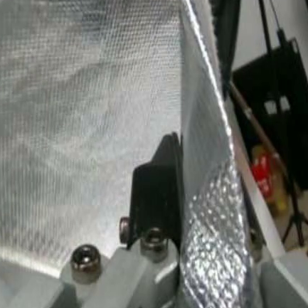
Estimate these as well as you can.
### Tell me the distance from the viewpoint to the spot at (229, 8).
1.19 m.

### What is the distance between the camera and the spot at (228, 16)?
1.19 m.

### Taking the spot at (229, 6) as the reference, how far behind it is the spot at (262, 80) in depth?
1.34 m.

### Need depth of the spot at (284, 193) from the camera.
2.51 m.

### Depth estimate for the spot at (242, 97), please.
2.62 m.

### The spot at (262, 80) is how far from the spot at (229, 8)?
1.45 m.

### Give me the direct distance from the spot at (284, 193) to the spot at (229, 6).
1.60 m.

